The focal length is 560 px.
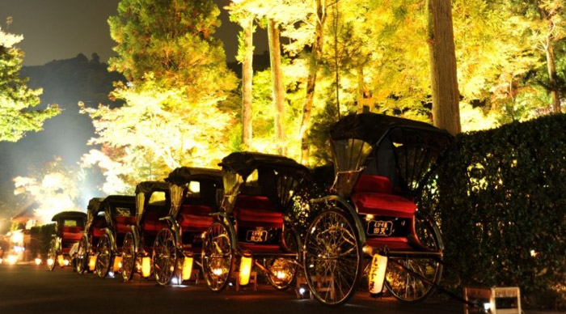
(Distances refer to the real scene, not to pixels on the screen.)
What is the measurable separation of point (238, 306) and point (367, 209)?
1.83 meters

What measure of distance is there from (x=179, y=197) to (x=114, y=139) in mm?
12332

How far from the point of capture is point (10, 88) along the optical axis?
81.9ft

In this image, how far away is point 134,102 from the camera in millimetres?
20438

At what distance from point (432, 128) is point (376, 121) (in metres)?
0.71

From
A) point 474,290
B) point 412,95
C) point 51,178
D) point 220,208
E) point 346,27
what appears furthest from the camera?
point 51,178

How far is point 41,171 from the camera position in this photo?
5516 cm

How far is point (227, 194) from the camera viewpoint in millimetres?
8602

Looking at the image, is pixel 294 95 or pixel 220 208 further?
pixel 294 95

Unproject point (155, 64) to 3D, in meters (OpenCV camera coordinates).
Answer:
(-5.95, -4.32, 25.94)

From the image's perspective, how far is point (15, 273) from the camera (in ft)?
49.4

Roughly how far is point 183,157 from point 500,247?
16164mm

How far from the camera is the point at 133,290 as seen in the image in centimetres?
877

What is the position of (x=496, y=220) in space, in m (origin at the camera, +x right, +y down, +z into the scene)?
(2.41, 0.71, 6.25)

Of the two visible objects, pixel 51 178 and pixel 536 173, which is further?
pixel 51 178

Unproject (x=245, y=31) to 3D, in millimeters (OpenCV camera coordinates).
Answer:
(-1391, -4622, 20547)

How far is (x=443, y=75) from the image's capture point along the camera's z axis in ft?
28.0

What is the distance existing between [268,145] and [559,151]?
46.9ft

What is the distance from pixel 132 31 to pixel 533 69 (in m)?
20.2

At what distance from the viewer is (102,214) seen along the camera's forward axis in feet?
51.6

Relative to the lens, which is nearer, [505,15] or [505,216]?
[505,216]

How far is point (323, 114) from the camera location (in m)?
19.1

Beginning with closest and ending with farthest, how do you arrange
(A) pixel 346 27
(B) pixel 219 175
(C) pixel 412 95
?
(B) pixel 219 175 → (A) pixel 346 27 → (C) pixel 412 95
